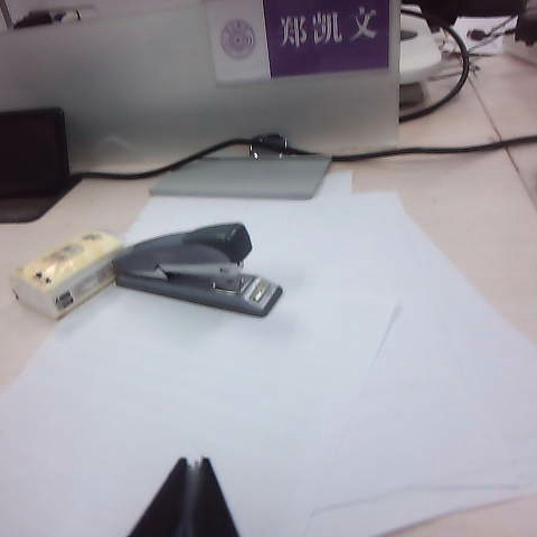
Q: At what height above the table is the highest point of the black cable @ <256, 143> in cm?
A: 2.0 cm
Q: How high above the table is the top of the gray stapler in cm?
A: 5.6 cm
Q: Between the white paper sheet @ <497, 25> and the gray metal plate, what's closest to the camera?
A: The gray metal plate
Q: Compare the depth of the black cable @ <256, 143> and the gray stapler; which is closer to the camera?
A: The gray stapler
